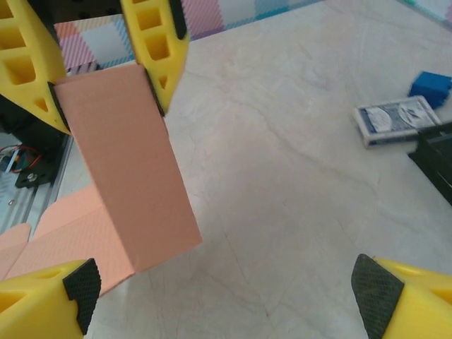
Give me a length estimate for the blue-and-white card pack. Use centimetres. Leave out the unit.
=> 9.3
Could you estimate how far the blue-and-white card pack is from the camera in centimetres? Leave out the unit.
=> 35.5
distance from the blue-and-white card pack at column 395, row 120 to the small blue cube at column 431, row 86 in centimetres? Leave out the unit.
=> 6.8
